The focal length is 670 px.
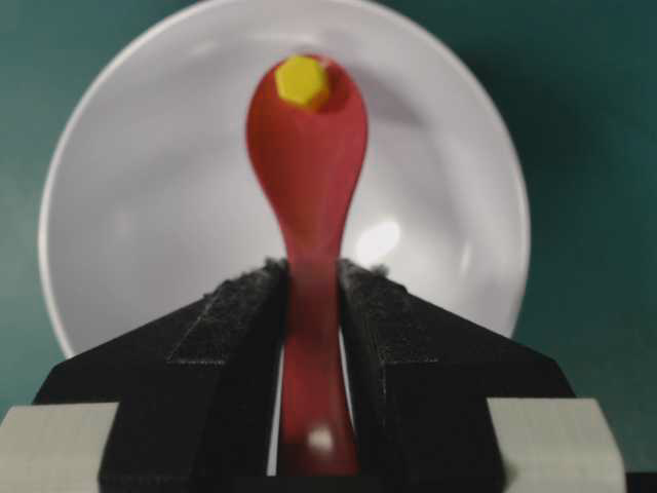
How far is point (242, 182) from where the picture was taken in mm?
271

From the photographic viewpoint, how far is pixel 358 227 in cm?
26.2

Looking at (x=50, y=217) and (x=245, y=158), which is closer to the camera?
(x=50, y=217)

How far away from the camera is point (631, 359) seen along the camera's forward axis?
25.4 centimetres

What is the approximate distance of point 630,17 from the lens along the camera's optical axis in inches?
10.16

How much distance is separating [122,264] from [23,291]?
0.260 feet

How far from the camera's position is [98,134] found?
0.238 meters

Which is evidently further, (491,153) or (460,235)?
(460,235)

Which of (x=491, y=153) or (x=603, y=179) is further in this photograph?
(x=603, y=179)

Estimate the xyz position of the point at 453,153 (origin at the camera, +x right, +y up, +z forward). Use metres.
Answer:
(0.044, 0.035, 0.227)

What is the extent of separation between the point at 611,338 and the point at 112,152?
0.659ft

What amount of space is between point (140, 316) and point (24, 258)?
0.089 metres

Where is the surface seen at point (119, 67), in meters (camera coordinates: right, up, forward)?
(-0.071, 0.065, 0.229)

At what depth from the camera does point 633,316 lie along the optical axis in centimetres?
25.4

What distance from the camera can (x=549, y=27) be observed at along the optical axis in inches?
10.37

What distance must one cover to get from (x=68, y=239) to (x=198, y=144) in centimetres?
6.4

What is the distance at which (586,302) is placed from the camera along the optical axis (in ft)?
0.846
